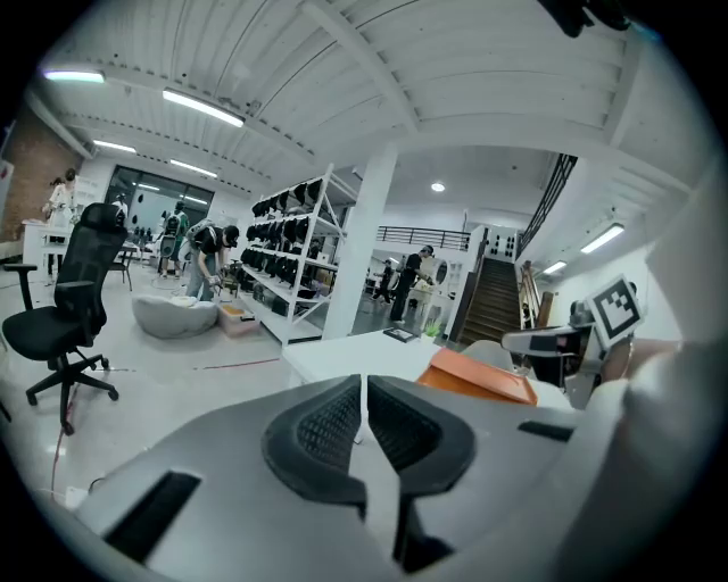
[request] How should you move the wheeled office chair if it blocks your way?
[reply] Roll it gently on its casters
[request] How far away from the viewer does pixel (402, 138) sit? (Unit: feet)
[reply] The depth is 5.4 ft.
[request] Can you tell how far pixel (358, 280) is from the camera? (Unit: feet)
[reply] It's about 6.4 ft away.
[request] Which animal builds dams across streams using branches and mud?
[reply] A beaver
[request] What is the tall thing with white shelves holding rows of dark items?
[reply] A storage rack
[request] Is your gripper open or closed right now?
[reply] Closed, or nearly so
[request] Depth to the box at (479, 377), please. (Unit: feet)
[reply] That's 1.0 ft.
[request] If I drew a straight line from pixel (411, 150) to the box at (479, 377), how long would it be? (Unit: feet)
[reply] That's roughly 8.0 ft.
